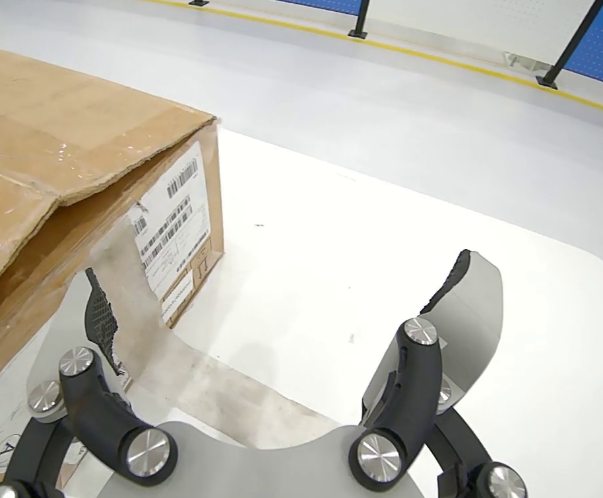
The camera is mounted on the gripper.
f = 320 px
1. What's the distance to the labelled side wall located at column 176, row 229 from the camera position (cm)?
21.2 cm, roughly.
2. Depth of pixel column 425, row 176 from the viewer (cm)?
About 152.0 cm.
3. What is the depth value of pixel column 19, row 346 (cm)?
It's about 12.9 cm away.
4. Need depth of pixel column 574, row 350 from the camera. (in cm)
Estimated at 32.6 cm.
5. How much is the distance from pixel column 343, row 444 to the labelled side wall located at column 176, row 229 (cm)?
roughly 18.4 cm
